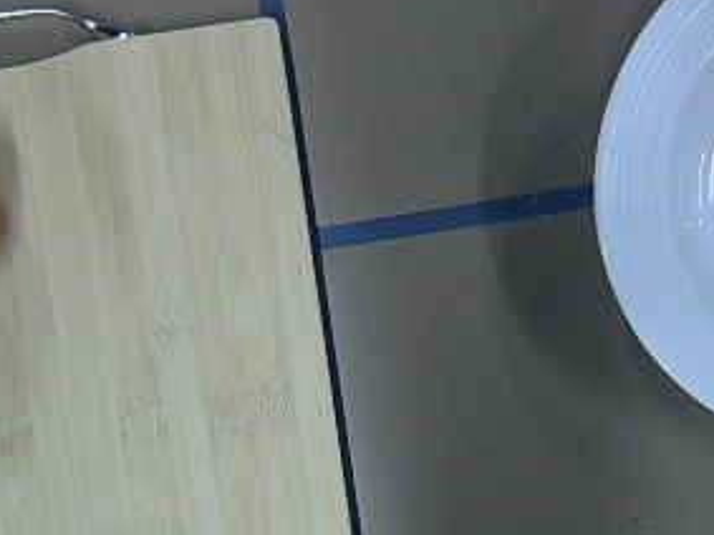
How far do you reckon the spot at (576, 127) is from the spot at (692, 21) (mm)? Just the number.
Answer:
63
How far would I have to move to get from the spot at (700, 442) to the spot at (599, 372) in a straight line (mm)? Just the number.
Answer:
55
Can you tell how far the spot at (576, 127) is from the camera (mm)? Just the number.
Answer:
515
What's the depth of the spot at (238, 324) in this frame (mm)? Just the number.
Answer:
508
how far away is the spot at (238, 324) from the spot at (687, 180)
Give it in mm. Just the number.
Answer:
201
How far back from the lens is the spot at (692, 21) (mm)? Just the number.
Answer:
487
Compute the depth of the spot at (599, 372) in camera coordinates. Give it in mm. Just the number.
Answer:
516
